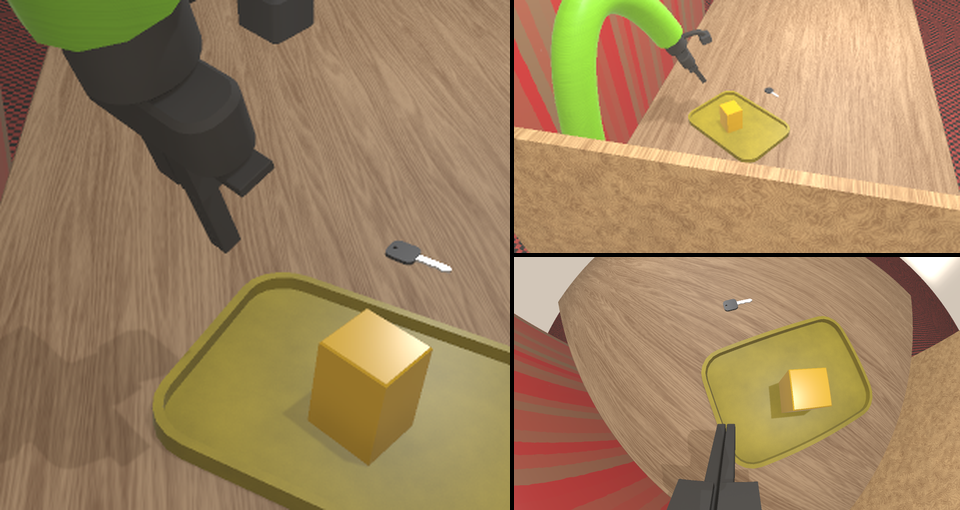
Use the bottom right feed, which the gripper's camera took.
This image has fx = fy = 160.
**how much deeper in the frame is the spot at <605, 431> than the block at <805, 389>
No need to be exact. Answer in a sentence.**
The range offset of the spot at <605, 431> beyond the block at <805, 389> is 32 centimetres.

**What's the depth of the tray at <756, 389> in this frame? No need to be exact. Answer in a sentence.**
In camera coordinates, the tray at <756, 389> has a depth of 25 centimetres.

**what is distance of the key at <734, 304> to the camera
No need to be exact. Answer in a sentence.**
The distance between the lens and the key at <734, 304> is 29 centimetres.

